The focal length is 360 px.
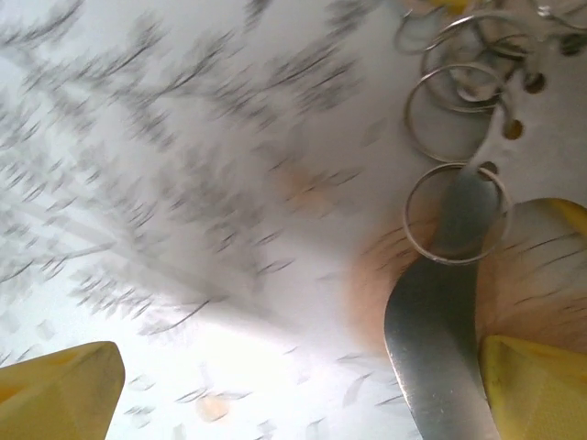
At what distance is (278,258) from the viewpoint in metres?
0.10

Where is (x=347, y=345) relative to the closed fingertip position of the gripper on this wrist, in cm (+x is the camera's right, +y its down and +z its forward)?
(1.3, 0.0, 0.8)

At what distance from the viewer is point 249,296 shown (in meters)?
0.10

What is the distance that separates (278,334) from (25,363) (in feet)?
0.20

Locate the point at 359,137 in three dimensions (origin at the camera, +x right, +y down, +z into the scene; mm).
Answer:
(16, -21, 90)

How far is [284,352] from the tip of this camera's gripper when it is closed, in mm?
14

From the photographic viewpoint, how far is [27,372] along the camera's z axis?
0.07m

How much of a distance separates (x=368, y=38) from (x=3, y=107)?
0.370 feet

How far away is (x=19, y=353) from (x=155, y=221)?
0.263 ft

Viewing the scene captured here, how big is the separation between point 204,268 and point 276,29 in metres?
0.07

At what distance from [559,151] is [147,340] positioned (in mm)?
127

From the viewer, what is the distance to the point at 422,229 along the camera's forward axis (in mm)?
91

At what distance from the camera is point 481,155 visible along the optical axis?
3.32 inches

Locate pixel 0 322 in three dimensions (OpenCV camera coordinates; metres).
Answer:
(-0.108, 0.037, 0.129)

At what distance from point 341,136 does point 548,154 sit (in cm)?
4.8

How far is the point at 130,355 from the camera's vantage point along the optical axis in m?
0.12

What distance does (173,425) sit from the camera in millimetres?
121

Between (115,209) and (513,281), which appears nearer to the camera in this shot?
(513,281)

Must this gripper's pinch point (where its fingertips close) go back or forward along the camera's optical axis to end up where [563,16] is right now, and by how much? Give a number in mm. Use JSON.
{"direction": "back", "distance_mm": 17}

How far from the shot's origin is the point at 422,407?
0.10 metres

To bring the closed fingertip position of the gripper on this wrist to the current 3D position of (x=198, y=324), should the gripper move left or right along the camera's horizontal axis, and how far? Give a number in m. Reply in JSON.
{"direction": "left", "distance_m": 0.031}

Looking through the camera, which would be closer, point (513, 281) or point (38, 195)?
point (513, 281)

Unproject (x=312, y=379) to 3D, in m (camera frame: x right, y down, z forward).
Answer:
(0.005, 0.047, 0.106)

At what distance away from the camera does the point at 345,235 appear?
0.313 ft

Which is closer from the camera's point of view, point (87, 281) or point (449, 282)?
point (449, 282)
